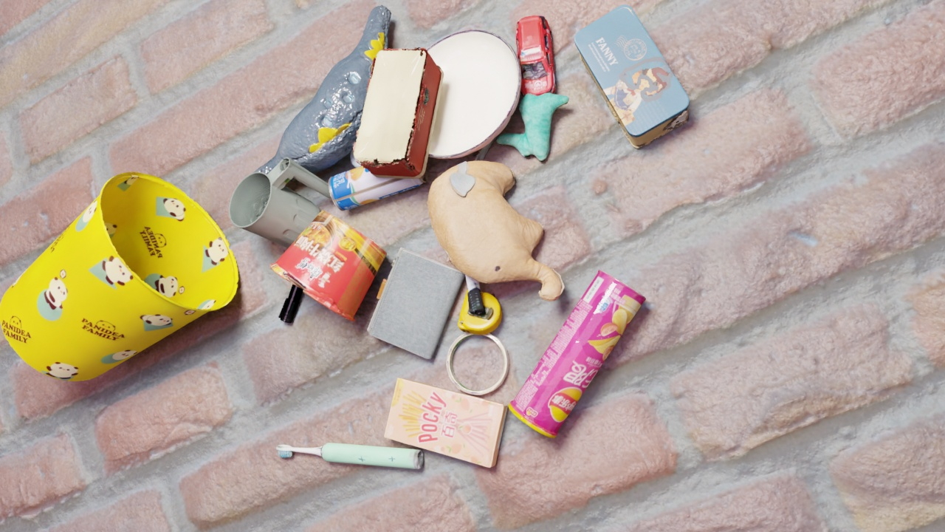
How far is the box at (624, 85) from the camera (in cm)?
88.6
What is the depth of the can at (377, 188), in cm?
97.4
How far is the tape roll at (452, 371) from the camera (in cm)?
91.7
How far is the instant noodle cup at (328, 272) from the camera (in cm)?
94.1
